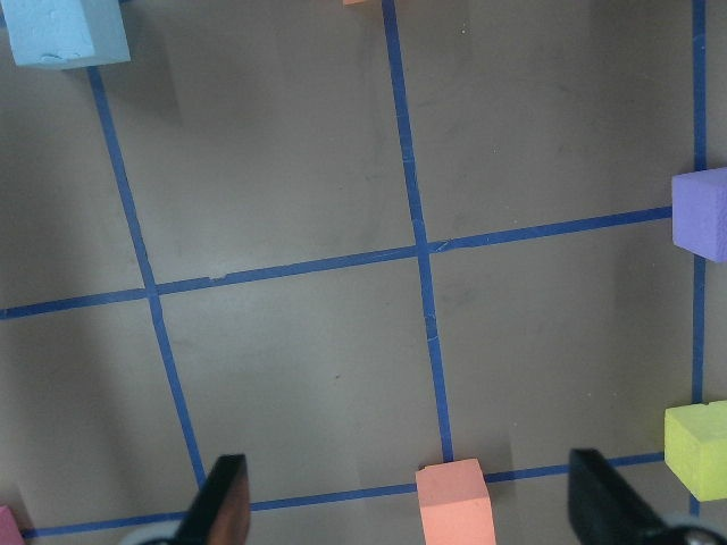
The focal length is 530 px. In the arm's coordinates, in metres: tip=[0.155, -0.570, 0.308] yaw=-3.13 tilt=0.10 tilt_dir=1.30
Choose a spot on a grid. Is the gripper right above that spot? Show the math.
Grid: pixel (152, 292)
Where the gripper would land: (389, 267)
Error right in the picture ≈ -0.212 m
Error up in the picture ≈ -0.020 m
Picture right, in the arm's axes = (cos(yaw), sin(yaw)) = (cos(-3.13), sin(-3.13)) = (-1.000, -0.012)
Picture up, in the arm's axes = (-sin(yaw), cos(yaw)) = (0.012, -1.000)
Move = error right * picture right + error up * picture up = -0.212 * (-1.000, -0.012) + (-0.020) * (0.012, -1.000) = (0.212, 0.023) m
Goal = tip + move = (0.155, -0.570) + (0.212, 0.023) = (0.367, -0.547) m
Distance to move = sqrt(0.212^2 + 0.023^2) = 0.213 m
Lined up (within 0.02 m)? 0.213 >= 0.02, so no
